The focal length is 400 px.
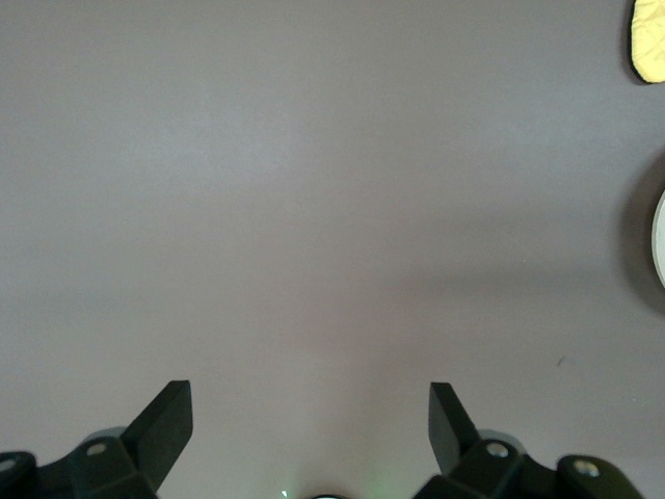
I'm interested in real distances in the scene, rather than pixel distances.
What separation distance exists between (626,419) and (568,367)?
0.14 meters

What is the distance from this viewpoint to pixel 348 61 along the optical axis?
56.8cm

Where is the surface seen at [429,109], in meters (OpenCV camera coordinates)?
(0.135, -0.207, 0.576)

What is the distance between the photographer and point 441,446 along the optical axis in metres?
0.13

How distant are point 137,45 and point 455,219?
53.0cm

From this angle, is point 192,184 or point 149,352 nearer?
point 192,184

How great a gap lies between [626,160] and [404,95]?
335mm

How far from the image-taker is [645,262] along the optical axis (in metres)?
0.60

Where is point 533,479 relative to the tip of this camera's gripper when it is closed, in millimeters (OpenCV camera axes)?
(60, -6, -64)

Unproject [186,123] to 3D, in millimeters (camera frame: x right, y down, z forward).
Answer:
(-221, -194, 595)

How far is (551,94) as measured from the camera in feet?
1.85

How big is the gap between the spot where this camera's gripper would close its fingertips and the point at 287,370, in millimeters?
521

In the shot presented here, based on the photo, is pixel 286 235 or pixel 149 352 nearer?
pixel 286 235

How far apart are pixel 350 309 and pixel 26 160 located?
0.55 meters

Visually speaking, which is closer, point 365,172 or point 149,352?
point 365,172

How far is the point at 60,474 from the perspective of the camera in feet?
0.34

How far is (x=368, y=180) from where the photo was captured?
59.8cm

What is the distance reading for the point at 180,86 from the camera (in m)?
0.58

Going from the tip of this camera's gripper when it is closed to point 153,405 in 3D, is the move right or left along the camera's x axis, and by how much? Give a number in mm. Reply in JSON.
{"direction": "left", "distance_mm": 49}

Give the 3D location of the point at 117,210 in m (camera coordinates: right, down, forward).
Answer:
(-0.340, -0.068, 0.625)

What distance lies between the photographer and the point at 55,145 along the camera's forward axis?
0.61 meters

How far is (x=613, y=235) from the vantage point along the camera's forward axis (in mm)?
599

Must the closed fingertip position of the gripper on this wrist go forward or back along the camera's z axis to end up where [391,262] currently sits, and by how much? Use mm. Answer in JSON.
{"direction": "forward", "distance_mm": 456}

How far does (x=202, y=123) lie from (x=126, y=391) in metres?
0.47

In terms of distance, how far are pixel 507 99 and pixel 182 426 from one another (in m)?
0.59
